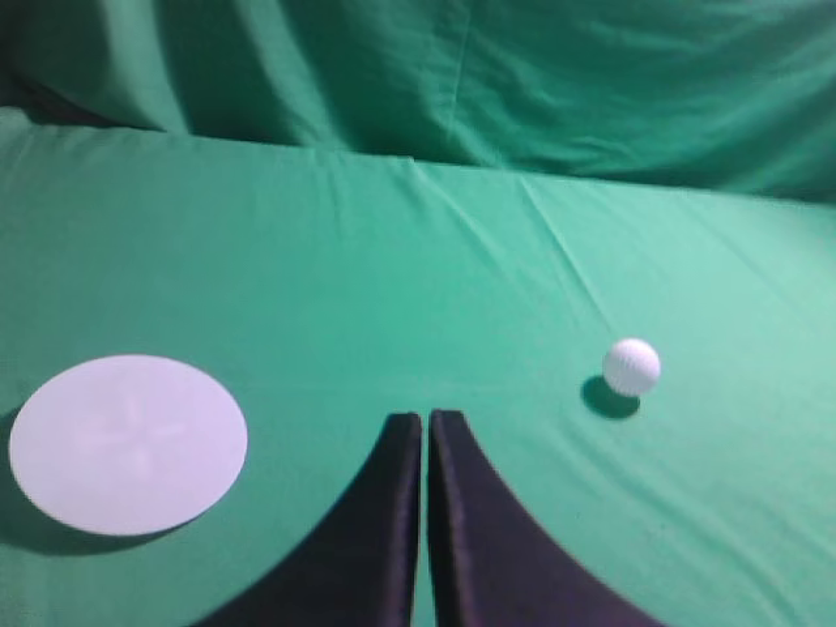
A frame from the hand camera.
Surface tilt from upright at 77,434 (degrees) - 81°
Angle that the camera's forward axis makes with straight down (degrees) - 53°
